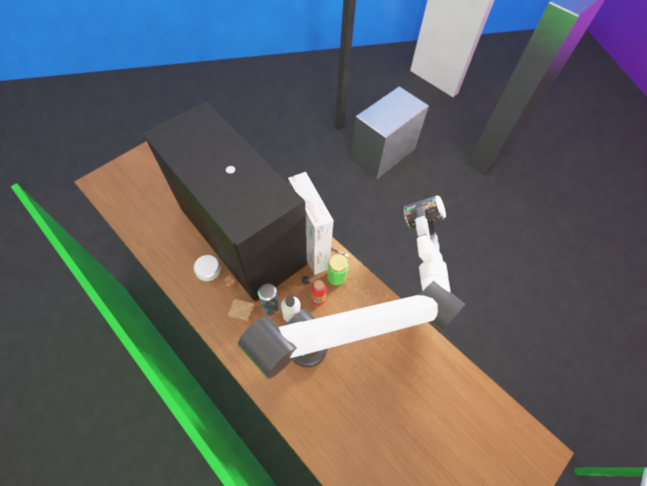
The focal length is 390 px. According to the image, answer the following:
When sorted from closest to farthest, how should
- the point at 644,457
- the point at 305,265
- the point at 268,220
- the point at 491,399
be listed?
1. the point at 268,220
2. the point at 491,399
3. the point at 305,265
4. the point at 644,457

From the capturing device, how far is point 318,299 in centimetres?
122.6

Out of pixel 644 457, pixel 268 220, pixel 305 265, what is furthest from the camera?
pixel 644 457

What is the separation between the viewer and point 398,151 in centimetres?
250.7

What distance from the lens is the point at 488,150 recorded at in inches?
96.69

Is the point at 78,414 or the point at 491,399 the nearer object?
the point at 491,399

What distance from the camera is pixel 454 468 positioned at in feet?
3.431

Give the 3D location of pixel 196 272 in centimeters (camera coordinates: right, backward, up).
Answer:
(-41.6, -127.7, -9.7)

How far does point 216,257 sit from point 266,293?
12.07 inches

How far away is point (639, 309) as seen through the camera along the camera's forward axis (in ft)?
7.072

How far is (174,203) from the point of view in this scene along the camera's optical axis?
4.773ft

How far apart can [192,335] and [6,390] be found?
87.7 cm

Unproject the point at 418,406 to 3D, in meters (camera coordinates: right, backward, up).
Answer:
(0.274, -1.122, -0.470)

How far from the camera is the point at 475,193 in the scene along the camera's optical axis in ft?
8.297

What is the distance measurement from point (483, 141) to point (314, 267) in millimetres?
1715

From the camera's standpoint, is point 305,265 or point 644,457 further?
point 644,457

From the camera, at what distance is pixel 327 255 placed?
1.239 m

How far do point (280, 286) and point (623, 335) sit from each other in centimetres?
194.1

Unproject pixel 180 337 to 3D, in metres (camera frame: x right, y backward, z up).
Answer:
(-0.738, -2.010, -0.487)

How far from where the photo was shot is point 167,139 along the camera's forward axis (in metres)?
1.115

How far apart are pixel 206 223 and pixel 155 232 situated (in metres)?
0.371

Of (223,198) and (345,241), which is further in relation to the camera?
(345,241)

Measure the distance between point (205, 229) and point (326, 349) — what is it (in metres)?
0.529
